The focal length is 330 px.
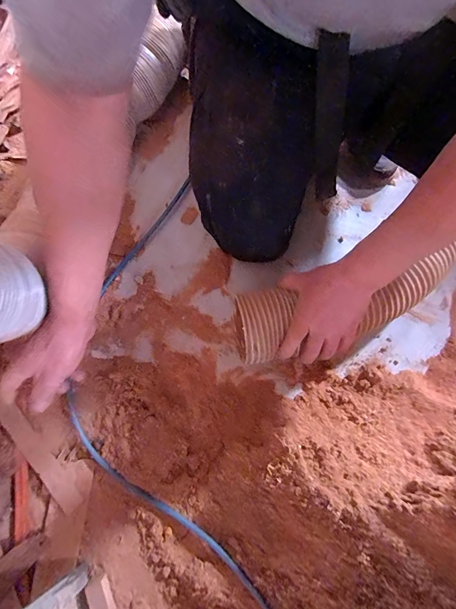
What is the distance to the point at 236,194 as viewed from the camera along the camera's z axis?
0.46m

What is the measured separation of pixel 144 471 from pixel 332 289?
36.2cm

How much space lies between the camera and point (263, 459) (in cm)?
41.7

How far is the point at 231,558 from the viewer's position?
0.42 m

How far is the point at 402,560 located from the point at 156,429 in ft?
1.07

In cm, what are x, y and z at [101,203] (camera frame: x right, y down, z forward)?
(-12.8, -10.2, 32.9)

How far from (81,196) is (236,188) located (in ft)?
0.72

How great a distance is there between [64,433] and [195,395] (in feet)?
0.66

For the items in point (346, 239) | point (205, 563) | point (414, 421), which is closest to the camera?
point (205, 563)

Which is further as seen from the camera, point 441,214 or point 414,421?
point 414,421

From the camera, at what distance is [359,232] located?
605 millimetres

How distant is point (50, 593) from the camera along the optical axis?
39.5cm

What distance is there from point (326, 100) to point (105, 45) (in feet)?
0.86

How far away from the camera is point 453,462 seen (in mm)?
404

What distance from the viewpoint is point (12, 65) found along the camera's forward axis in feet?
2.19

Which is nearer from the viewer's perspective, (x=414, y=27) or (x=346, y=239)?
(x=414, y=27)

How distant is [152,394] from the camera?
49.9 cm

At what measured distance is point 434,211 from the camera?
29.9 cm

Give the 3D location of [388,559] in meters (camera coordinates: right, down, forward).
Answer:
(0.166, 0.264, 0.338)

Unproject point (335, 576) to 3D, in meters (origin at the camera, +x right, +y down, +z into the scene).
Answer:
(0.120, 0.304, 0.364)

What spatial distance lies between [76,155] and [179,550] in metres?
0.49

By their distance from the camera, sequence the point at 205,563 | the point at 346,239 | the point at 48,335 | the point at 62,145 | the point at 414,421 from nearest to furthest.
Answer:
the point at 62,145
the point at 48,335
the point at 205,563
the point at 414,421
the point at 346,239

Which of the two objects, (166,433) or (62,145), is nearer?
(62,145)
